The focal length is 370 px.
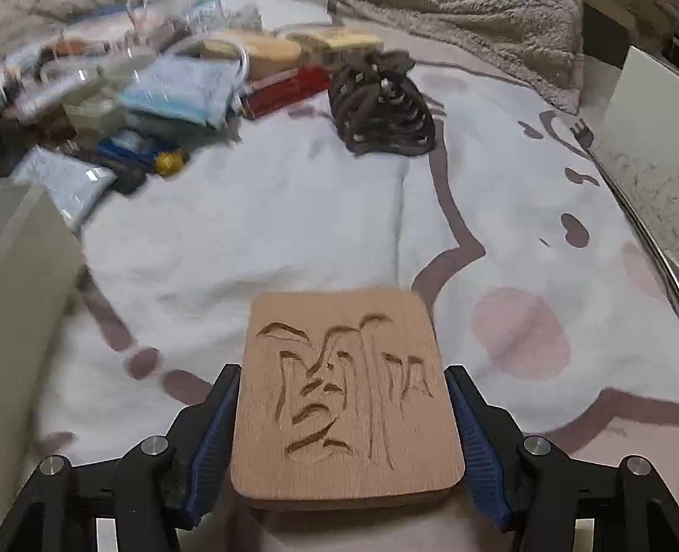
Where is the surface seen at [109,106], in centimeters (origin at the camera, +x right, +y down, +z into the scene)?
(-15.9, -11.7, 20.4)

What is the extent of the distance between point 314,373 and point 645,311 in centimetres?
18.0

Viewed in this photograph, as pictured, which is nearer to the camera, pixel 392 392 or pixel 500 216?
pixel 392 392

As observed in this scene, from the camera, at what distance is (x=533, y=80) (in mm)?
320

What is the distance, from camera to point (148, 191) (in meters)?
0.192

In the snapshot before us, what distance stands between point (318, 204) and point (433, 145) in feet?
0.283

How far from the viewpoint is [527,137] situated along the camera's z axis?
0.780 ft

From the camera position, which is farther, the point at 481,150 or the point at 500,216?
the point at 481,150

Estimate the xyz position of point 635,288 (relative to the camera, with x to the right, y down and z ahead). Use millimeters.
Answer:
(168, 7, 163)

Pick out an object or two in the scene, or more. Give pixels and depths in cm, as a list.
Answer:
- bedspread (281, 222): 18.4 cm
- carved wooden tile (342, 387): 10.4 cm

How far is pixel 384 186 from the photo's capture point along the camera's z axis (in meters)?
0.199

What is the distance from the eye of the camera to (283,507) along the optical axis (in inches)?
3.38

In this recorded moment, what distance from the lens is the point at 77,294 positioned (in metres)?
0.138

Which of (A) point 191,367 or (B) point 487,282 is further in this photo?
(B) point 487,282

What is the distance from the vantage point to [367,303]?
12.5 centimetres

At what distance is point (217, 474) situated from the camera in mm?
79

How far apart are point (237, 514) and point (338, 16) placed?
0.471 m

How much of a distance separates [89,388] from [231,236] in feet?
0.320
